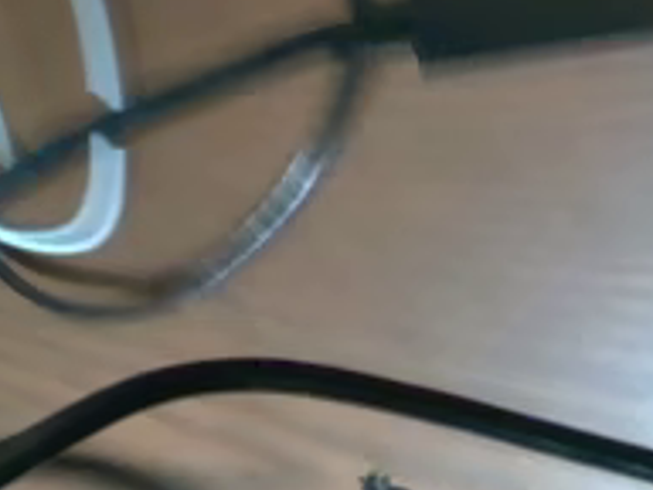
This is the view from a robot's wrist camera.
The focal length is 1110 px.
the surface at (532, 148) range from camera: 21 cm
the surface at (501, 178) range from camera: 22 cm
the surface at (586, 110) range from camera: 20 cm
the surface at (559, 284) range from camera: 21 cm
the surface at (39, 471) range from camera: 33 cm
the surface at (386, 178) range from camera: 23 cm
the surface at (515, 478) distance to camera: 23 cm
